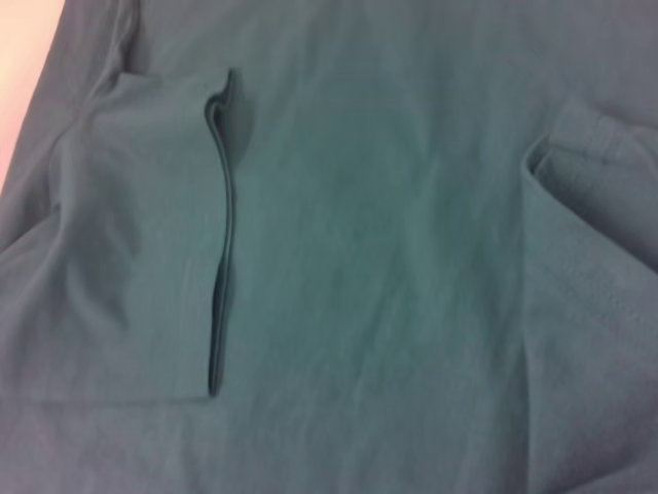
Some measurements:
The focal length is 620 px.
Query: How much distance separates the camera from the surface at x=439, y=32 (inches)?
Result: 11.5in
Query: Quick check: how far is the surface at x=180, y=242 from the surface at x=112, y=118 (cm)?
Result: 10.6cm
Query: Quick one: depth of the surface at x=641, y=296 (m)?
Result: 0.210m
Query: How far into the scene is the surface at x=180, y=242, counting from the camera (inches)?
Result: 12.2in
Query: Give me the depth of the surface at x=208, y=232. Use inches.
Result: 11.9in
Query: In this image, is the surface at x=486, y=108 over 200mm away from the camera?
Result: yep
